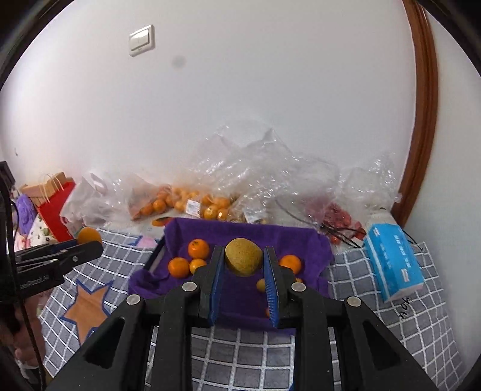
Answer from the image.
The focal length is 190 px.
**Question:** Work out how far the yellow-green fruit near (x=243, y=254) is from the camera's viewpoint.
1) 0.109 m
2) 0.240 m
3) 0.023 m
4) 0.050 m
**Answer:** 1

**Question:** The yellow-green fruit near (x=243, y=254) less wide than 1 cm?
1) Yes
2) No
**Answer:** 2

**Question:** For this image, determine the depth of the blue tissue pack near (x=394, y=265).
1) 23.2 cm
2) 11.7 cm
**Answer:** 1

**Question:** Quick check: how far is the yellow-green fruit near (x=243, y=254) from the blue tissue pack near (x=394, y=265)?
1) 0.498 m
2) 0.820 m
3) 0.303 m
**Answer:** 3

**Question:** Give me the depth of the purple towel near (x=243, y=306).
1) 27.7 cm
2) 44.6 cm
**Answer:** 1

